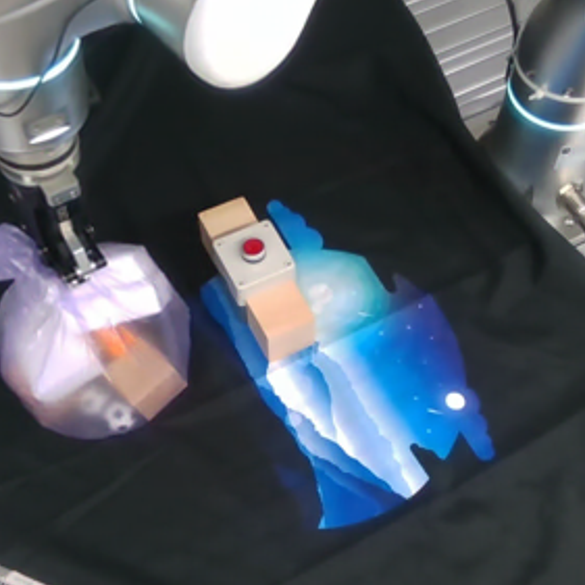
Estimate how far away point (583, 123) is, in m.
1.08
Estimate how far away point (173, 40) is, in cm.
63.0
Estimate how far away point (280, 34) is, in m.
0.64
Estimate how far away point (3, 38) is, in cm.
62.7
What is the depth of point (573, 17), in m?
0.95
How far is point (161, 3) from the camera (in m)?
0.62
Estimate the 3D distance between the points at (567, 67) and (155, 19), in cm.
53.1
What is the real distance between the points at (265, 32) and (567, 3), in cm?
45.1
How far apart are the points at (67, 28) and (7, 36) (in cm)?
5.0
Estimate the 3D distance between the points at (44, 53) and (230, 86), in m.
0.13
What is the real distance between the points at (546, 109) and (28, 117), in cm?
60.1
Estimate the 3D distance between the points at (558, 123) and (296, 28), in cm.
51.5
